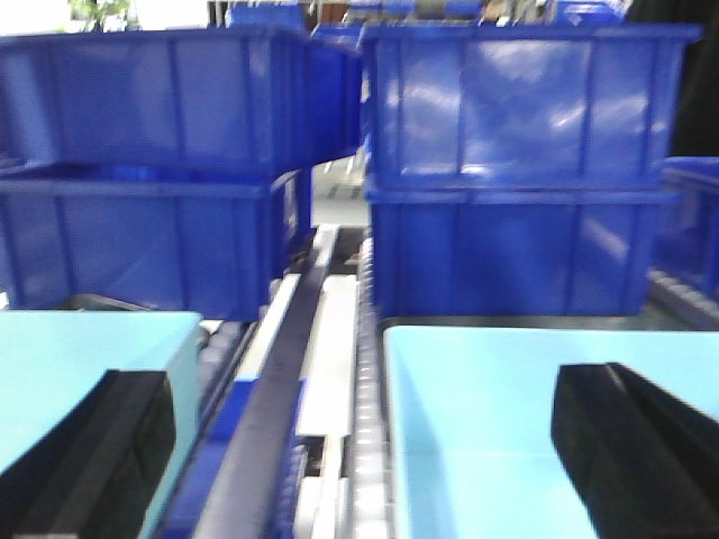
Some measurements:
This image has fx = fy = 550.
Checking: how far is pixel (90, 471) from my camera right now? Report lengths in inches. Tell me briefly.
About 3.4 in from the camera.
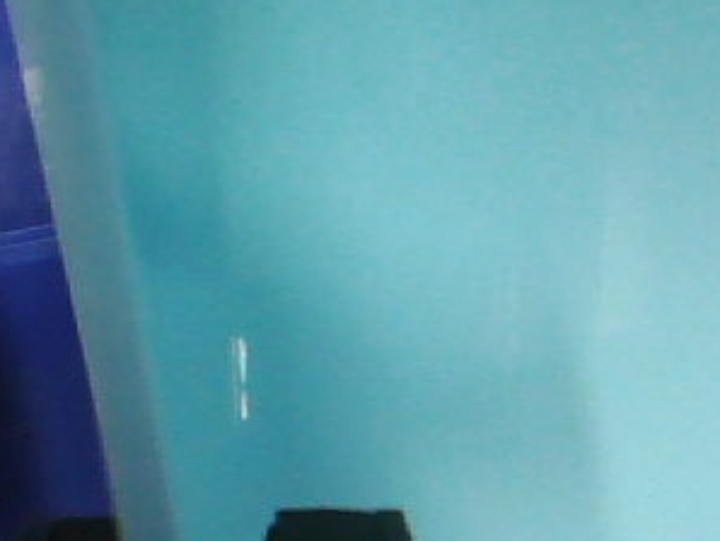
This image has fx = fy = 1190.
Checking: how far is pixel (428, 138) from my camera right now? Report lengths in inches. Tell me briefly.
About 8.6 in from the camera.
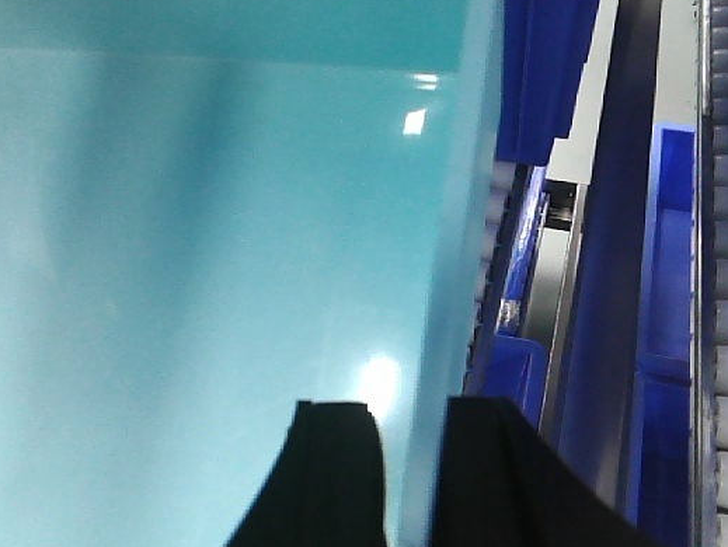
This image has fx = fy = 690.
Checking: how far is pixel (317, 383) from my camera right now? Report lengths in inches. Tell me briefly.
About 7.8 in from the camera.
